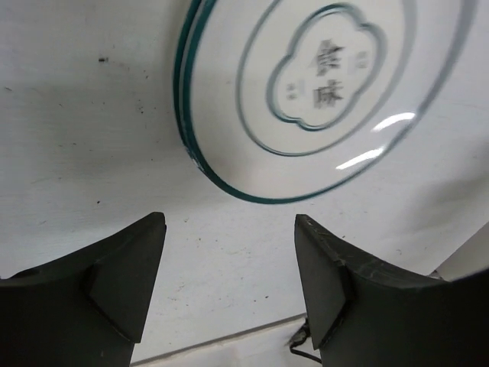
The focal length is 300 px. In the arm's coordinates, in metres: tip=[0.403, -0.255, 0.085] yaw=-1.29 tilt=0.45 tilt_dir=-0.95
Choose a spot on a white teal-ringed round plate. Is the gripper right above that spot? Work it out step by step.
White teal-ringed round plate: at (298, 92)
Going straight down, the gripper lands at: (188, 147)
Gap right in the picture ~ 0.077 m
Gap up in the picture ~ 0.025 m
Picture right, in the arm's axes = (cos(yaw), sin(yaw)) = (cos(-1.29), sin(-1.29)) = (0.277, -0.961)
Picture up, in the arm's axes = (-sin(yaw), cos(yaw)) = (0.961, 0.277)
Move = gap right * picture right + gap up * picture up = 0.077 * (0.277, -0.961) + 0.025 * (0.961, 0.277) = (0.045, -0.067) m
Target = tip + move = (0.403, -0.255) + (0.045, -0.067) = (0.448, -0.322) m
Distance to move = sqrt(0.045**2 + (-0.067)**2) = 0.081 m
Lined up (within 0.02 m)? 0.081 >= 0.02, so no
